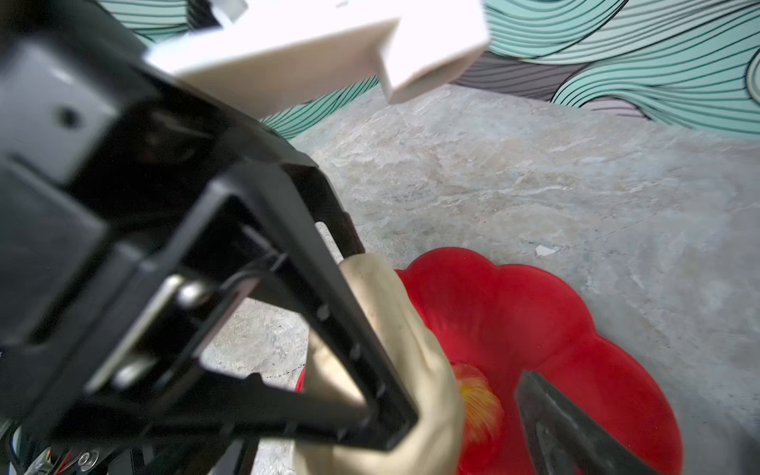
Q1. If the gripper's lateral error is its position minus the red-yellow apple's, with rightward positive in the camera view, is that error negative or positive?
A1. Negative

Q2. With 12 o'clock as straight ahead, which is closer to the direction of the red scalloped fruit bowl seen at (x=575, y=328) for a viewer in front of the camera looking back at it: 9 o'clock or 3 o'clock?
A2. 9 o'clock

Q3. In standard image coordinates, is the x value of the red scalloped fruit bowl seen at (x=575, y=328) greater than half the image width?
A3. Yes

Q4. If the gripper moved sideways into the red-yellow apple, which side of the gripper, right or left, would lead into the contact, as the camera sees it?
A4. Right

